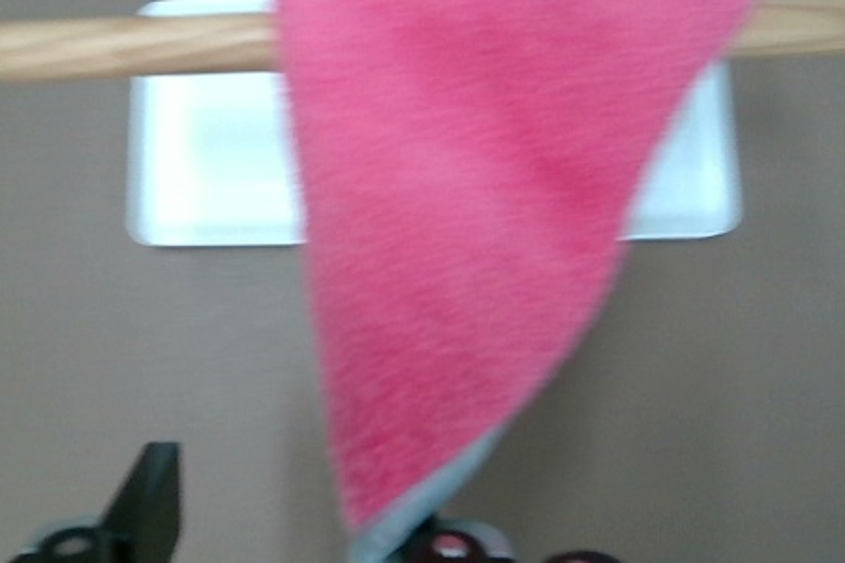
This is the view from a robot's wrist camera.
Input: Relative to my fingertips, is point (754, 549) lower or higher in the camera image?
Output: In the camera image, point (754, 549) appears lower than the fingertips.
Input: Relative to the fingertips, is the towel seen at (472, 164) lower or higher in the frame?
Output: In the frame, the towel seen at (472, 164) appears higher than the fingertips.
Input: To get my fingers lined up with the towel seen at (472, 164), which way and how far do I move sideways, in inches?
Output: Relative to the jaws, the side-to-side position of the towel seen at (472, 164) is 1.5 inches to the right.
